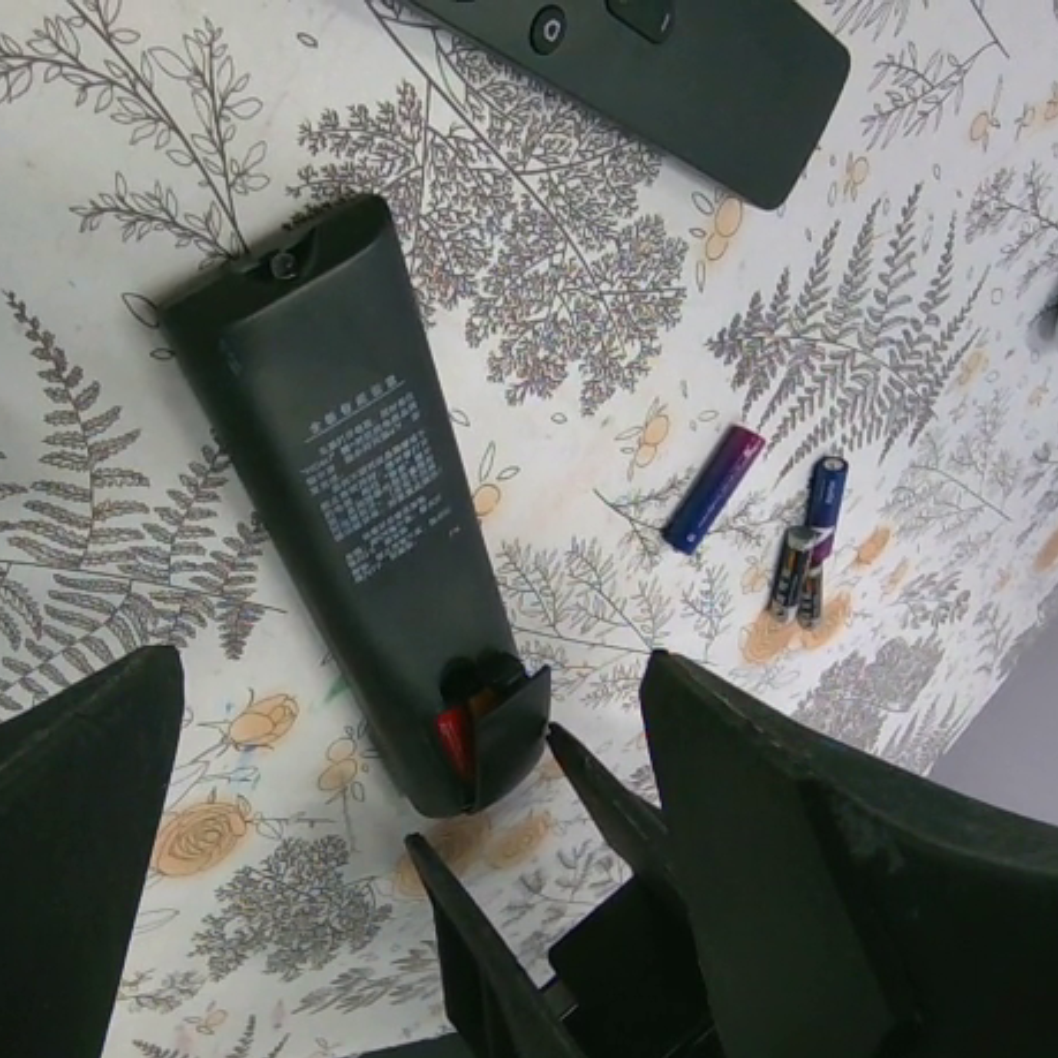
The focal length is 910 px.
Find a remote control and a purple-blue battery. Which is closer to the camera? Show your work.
Remote control: pixel (727, 86), depth ≈ 19.0 cm
Purple-blue battery: pixel (731, 459), depth ≈ 27.8 cm
Depths: 19.0 < 27.8
Answer: remote control
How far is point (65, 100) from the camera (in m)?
0.136
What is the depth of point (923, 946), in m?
0.067
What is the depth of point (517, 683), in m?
0.250
